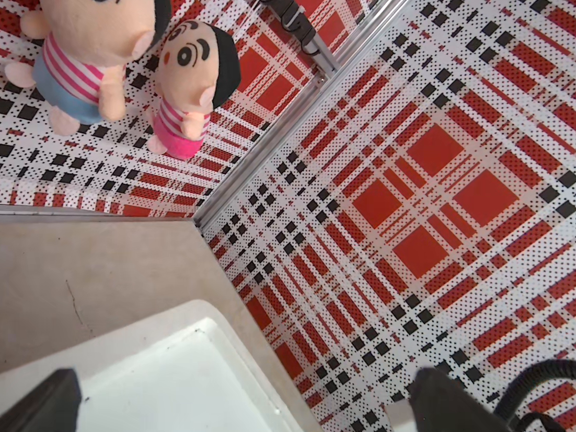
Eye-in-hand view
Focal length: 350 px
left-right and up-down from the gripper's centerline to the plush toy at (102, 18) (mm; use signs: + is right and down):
-119, -74
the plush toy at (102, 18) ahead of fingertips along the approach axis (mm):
260
